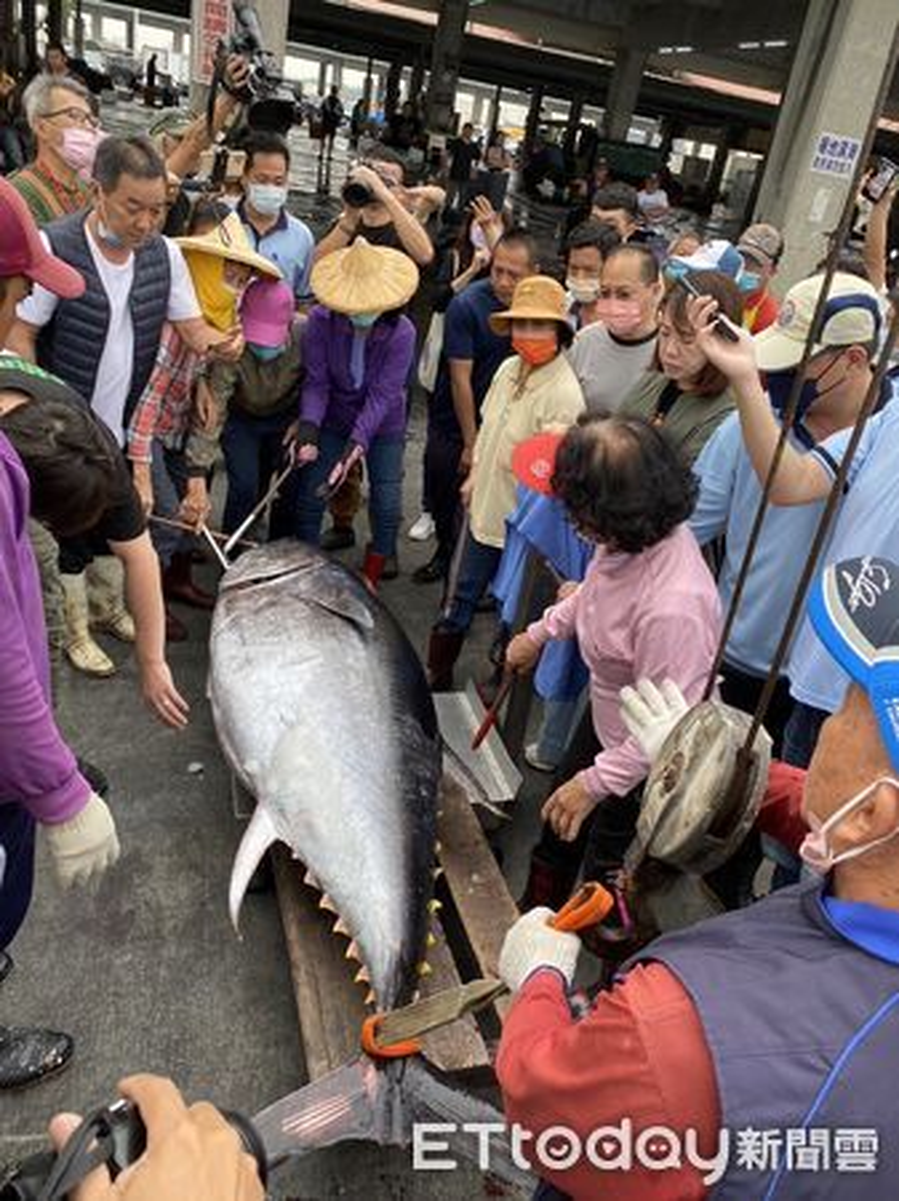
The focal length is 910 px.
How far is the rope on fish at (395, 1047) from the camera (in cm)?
187.5
